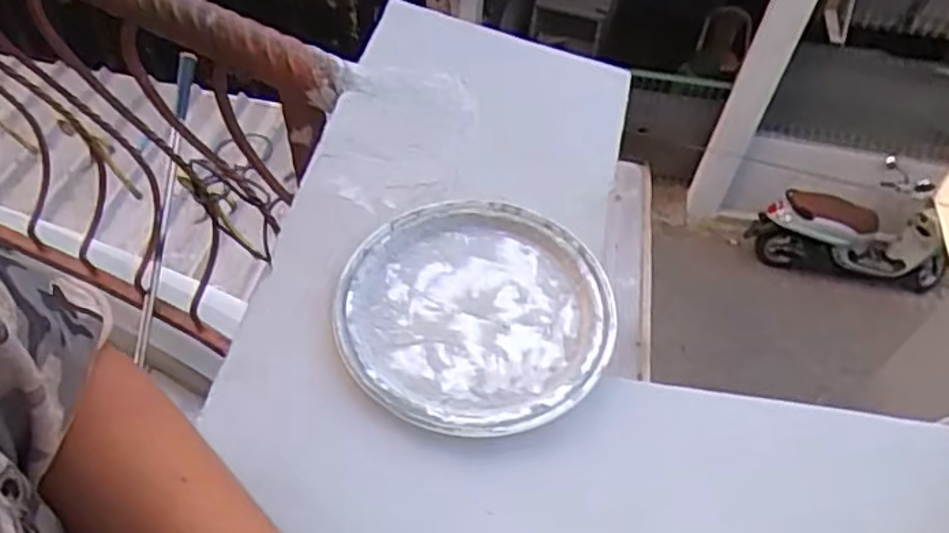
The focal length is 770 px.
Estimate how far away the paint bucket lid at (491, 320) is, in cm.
49.6
